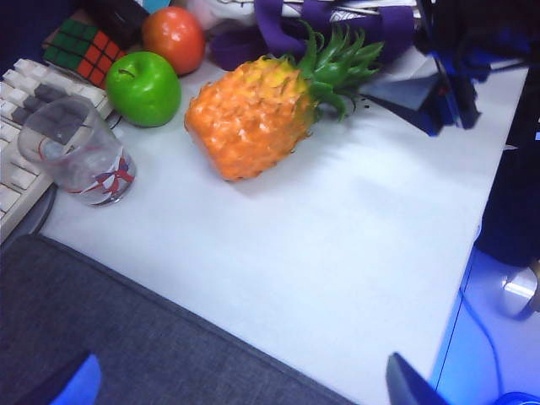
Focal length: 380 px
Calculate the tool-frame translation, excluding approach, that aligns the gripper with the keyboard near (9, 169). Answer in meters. It's 0.275 m left and 0.085 m down in the gripper's frame.
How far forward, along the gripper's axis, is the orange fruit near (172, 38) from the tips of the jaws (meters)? About 0.414 m along the axis.
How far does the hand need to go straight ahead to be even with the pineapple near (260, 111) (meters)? Approximately 0.280 m.
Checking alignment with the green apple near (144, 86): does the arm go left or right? The green apple near (144, 86)? left.
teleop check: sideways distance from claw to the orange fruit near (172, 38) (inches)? That's 4.5 in left.
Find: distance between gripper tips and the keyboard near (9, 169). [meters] 0.419 m.
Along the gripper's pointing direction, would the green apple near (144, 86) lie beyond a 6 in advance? Yes.
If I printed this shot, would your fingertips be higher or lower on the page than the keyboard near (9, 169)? The fingertips are lower in the shot.
